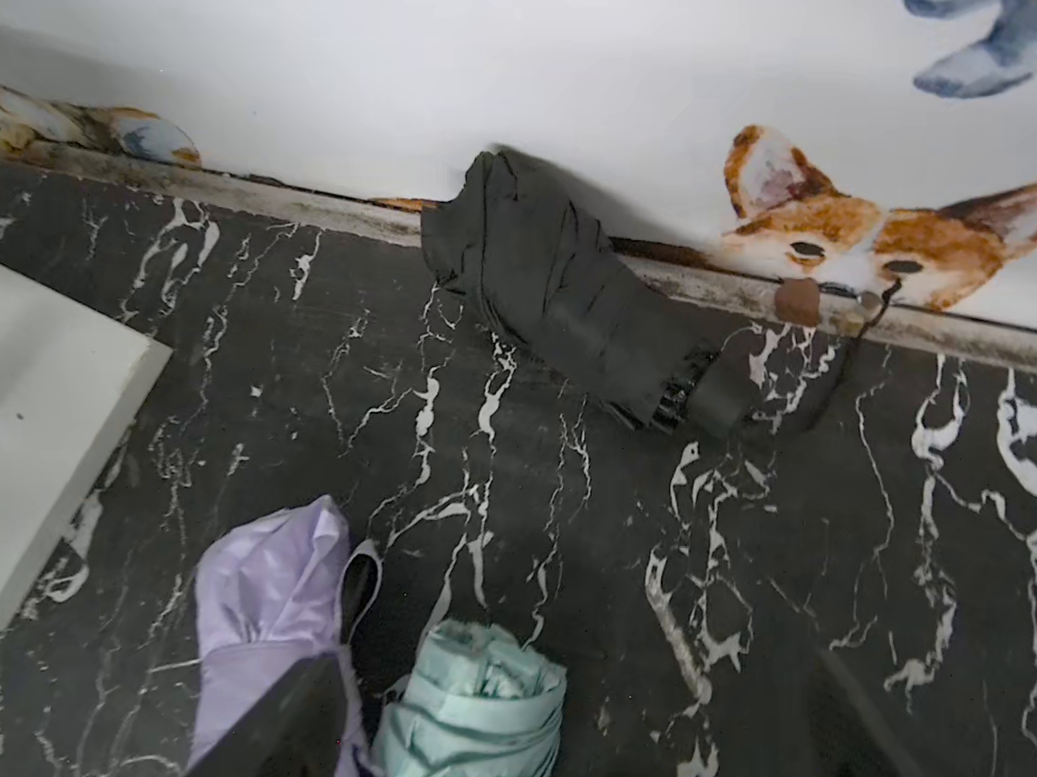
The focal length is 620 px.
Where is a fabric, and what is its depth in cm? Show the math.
Location: (469, 734)
Endpoints: (378, 744), (552, 768)
Size in the image = sqrt((552 - 378)**2 + (768 - 744)**2) = 176 px
Physical size ~ 6.9 cm
Distance from the camera = focal length * physical size / size in the image = 620 * 6.9 / 176 = 24.3 cm
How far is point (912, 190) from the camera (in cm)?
27.4
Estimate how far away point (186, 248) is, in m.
0.373
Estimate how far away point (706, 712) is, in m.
0.279
